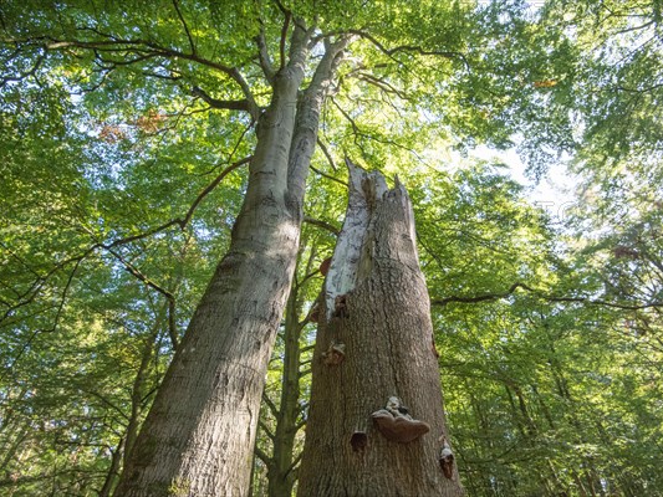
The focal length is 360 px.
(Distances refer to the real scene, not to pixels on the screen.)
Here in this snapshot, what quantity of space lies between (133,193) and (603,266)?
54.6 ft

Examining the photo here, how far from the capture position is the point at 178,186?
666 cm

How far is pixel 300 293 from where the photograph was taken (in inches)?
369

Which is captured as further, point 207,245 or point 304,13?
point 207,245

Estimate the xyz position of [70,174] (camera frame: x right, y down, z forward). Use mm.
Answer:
(-3729, -1059, 5146)

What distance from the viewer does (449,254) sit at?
19.5 feet

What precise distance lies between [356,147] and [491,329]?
466cm

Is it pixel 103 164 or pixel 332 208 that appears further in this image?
pixel 332 208

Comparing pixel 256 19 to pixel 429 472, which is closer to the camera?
pixel 429 472

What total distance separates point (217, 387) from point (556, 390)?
11036 mm

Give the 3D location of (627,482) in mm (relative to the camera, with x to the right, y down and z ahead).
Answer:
(9666, 7650, 11800)

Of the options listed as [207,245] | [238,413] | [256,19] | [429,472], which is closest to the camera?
[429,472]

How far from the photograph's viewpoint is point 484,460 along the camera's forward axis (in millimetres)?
5779

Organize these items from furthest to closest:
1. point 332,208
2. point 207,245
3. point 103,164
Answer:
point 207,245, point 332,208, point 103,164

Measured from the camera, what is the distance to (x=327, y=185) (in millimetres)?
7609

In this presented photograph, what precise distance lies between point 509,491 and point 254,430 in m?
9.24

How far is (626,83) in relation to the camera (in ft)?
22.5

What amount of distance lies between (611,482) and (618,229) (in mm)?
9869

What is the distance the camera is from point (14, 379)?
6.22 meters

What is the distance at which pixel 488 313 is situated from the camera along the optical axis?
255 inches

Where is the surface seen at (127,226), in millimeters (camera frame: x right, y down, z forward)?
(-3146, -338, 5561)

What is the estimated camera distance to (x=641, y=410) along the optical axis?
11.6 meters

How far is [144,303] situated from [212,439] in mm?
8910
